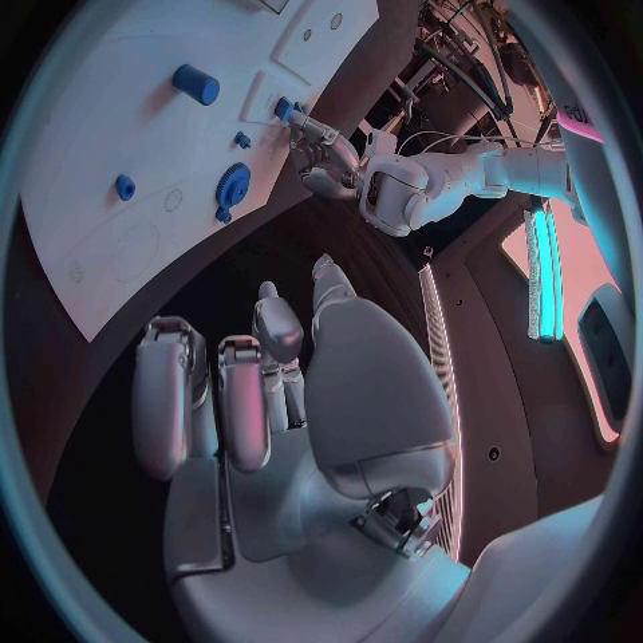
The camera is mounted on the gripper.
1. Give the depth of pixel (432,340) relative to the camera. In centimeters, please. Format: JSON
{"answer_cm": 193.2}
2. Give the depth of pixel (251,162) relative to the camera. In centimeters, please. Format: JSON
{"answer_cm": 23.1}
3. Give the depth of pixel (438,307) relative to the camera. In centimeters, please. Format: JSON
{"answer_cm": 208.3}
